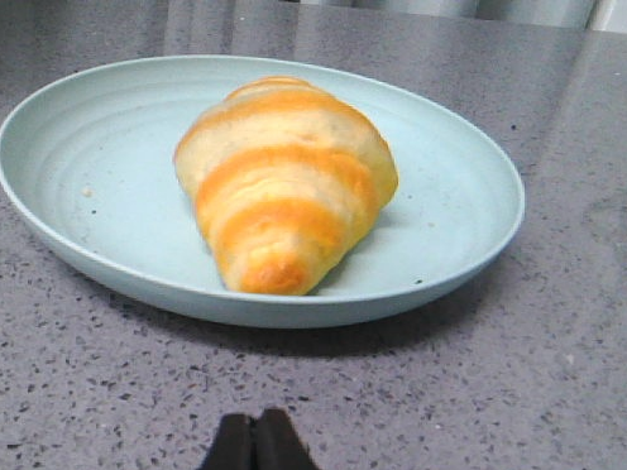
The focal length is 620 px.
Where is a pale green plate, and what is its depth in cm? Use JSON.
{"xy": [82, 166], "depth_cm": 26.7}
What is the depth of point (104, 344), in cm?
19.1
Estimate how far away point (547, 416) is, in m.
0.18
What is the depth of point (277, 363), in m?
0.19
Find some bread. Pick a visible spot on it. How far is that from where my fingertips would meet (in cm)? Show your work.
Where the fingertips would meet: pixel (266, 458), depth ≈ 11.7 cm
Bread: pixel (283, 177), depth ≈ 20.5 cm
Forward = object depth - fingertip depth = 20.5 - 11.7 = 8.8 cm
Right of the fingertips ≈ 0.6 cm
Down from the fingertips ≈ -6.9 cm
Distance = sqrt(forward^2 + right^2 + down^2) = sqrt(8.8^2 + 0.6^2 + (-6.9)^2) = 11.2 cm
